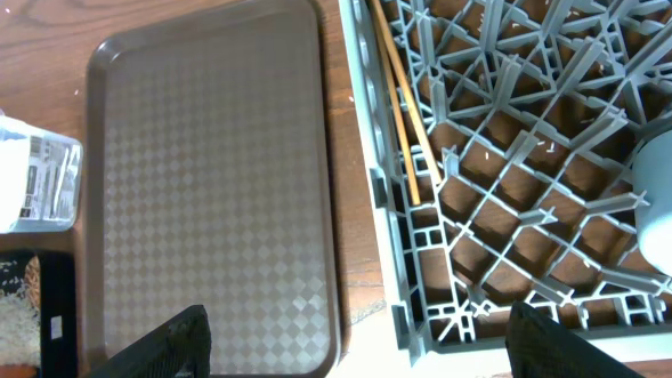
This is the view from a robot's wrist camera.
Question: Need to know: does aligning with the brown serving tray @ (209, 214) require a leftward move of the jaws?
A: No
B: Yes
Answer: B

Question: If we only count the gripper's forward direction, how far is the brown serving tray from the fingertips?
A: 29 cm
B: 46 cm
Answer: A

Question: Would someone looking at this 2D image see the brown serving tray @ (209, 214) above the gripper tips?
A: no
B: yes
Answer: B

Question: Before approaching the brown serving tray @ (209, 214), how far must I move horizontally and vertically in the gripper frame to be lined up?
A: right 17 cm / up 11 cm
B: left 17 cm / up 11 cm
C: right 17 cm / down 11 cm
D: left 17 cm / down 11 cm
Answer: D

